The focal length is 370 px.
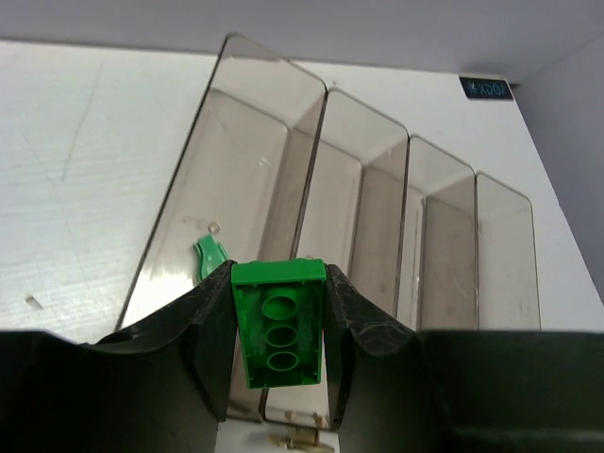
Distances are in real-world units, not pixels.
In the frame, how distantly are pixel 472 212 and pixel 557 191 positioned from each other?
328 mm

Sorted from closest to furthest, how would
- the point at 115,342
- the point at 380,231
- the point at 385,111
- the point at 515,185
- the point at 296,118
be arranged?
the point at 115,342 → the point at 380,231 → the point at 296,118 → the point at 385,111 → the point at 515,185

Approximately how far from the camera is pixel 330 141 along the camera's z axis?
0.337 meters

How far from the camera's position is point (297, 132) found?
306mm

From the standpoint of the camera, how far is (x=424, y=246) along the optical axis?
1.158 feet

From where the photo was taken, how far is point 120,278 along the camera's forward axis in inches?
8.98

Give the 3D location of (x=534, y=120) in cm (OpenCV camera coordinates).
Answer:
(36.1, -16.5, 55.2)

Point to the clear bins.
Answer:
(321, 92)

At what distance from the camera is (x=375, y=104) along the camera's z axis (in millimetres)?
382

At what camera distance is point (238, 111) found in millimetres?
301

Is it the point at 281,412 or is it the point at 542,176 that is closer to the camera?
the point at 281,412

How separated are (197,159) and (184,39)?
98 mm

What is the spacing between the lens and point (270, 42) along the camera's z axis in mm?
321

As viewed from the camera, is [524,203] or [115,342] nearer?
[115,342]

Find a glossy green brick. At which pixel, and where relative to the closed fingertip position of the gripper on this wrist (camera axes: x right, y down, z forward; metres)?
(279, 340), offset (0.000, 0.025, -0.010)

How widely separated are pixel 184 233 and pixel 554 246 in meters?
0.452

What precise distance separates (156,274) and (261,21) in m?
0.212

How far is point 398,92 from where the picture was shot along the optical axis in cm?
40.5

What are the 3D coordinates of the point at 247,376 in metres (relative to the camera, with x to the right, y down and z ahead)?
(-0.019, 0.057, 0.145)
